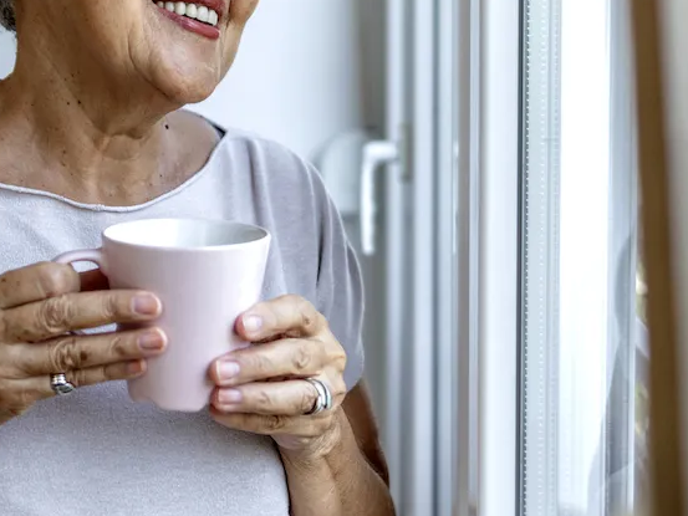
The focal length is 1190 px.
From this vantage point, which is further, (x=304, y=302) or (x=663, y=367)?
(x=304, y=302)

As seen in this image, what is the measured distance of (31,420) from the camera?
992mm

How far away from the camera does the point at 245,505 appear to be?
1051mm

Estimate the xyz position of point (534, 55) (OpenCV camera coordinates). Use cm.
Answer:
(16, -18, 105)

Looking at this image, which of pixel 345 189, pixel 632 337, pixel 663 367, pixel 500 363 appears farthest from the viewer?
pixel 345 189

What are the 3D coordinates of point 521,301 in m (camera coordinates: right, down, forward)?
(0.15, 0.04, 1.07)

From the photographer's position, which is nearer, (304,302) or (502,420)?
(304,302)

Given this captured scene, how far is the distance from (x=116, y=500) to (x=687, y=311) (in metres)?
0.75

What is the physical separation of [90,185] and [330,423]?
0.32 meters

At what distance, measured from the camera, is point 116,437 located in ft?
3.32

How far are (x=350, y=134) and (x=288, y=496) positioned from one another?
2.63 feet

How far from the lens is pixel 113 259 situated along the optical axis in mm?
812

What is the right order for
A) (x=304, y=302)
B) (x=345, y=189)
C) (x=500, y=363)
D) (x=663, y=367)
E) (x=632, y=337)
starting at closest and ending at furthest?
1. (x=663, y=367)
2. (x=632, y=337)
3. (x=304, y=302)
4. (x=500, y=363)
5. (x=345, y=189)

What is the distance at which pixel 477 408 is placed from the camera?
1.05 meters

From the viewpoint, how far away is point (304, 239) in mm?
1185

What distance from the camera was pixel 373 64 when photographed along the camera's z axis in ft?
5.82

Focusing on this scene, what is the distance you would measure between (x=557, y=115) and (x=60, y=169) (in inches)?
17.2

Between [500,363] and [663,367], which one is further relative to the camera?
[500,363]

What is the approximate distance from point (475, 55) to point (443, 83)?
0.48 metres

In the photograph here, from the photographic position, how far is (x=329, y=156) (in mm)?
1768

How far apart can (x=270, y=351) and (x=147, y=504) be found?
241 mm

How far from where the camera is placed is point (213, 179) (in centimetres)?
115

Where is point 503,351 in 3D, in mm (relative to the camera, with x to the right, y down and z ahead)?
(130, 77, 1042)
